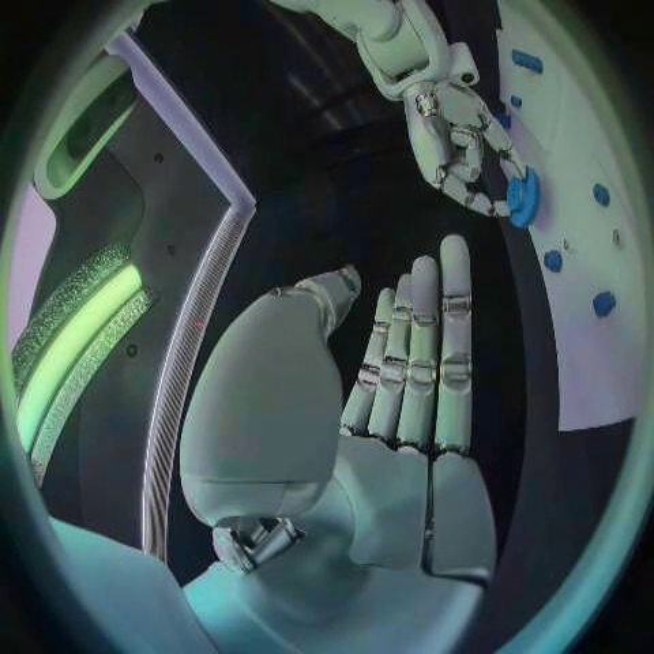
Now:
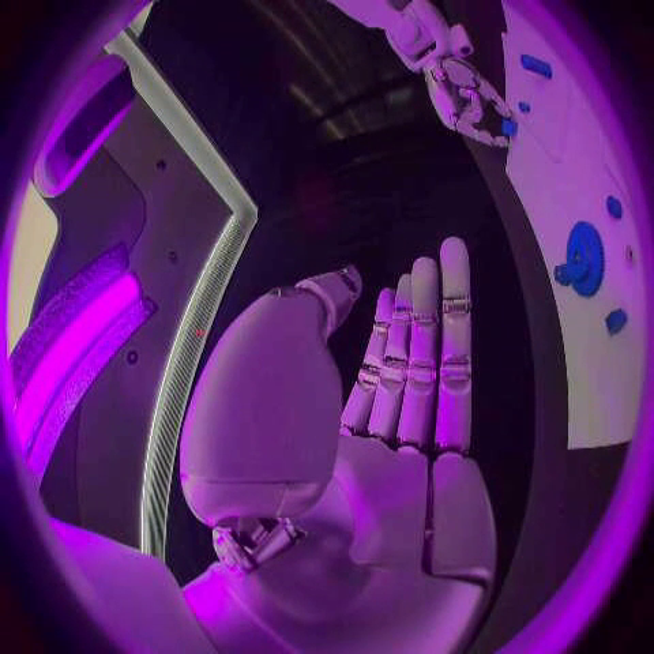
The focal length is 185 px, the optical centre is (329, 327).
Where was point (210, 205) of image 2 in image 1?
[208, 196]
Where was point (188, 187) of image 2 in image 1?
[187, 179]
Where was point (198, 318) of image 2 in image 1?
[197, 309]
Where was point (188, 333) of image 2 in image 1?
[188, 324]
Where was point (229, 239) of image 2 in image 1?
[227, 229]
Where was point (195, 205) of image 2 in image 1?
[194, 197]
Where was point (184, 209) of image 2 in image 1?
[183, 201]
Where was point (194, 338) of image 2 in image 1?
[193, 329]
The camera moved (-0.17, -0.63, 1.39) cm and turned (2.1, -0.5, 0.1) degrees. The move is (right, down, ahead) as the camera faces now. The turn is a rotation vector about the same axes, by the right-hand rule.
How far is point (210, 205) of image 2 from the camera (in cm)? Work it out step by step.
Same point in image 1: (208, 196)
Lens distortion: too large to triangulate
Estimated depth ≈ 135.0 cm
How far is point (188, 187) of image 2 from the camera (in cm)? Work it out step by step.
Same point in image 1: (187, 179)
Lens distortion: too large to triangulate
Estimated depth ≈ 114.7 cm
